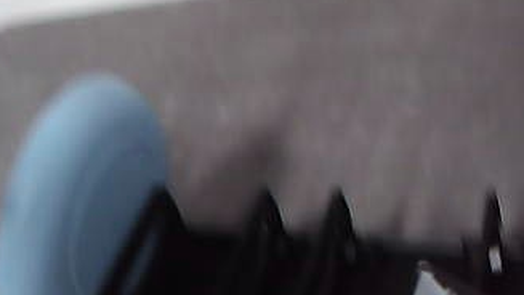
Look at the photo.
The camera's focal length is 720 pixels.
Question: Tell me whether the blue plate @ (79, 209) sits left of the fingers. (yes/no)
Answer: Yes

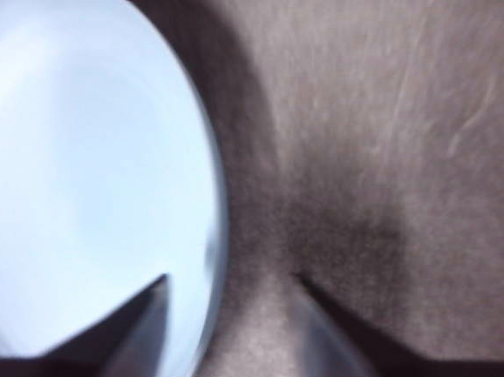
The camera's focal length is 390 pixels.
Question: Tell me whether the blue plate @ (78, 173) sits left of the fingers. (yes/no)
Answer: Yes

